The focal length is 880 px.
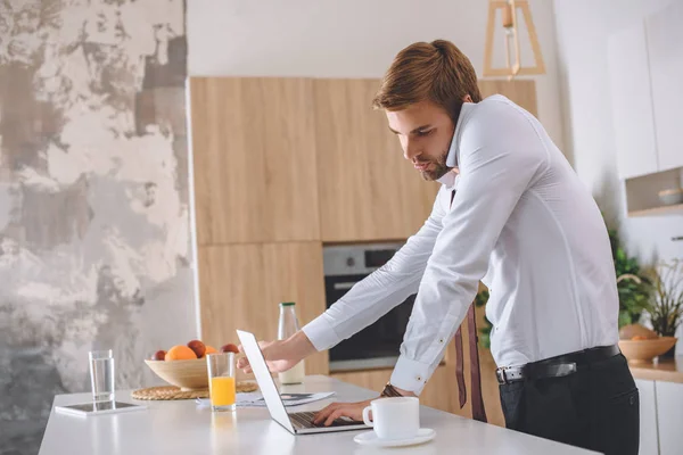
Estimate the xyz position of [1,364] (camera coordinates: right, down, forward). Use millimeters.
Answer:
(-1712, 691, 4457)

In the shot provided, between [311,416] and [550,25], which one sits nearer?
[311,416]

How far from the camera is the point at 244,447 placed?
147cm

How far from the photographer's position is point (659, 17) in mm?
3830

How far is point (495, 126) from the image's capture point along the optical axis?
1.68 meters

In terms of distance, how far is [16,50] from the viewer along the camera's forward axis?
459 centimetres

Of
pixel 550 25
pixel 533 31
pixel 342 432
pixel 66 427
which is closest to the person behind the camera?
pixel 342 432

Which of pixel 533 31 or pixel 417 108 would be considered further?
pixel 533 31

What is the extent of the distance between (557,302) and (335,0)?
370 cm

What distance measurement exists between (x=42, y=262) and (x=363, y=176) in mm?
1694

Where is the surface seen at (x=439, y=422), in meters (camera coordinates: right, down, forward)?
(0.18, 0.36, 1.61)

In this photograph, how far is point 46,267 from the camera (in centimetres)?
452

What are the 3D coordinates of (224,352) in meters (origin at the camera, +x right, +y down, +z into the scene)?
(-0.29, 0.31, 2.17)

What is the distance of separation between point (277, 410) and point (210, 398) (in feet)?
1.90

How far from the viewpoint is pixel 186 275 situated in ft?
15.4

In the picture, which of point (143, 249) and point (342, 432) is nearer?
point (342, 432)

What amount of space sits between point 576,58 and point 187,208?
2.40 meters

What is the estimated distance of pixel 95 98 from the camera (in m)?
4.65

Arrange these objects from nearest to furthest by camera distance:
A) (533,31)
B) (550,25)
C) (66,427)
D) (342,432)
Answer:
(342,432)
(66,427)
(533,31)
(550,25)

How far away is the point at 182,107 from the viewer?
4.75 m

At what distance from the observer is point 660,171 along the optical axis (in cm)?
388

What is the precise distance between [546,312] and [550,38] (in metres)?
4.03

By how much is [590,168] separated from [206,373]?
3.22 metres
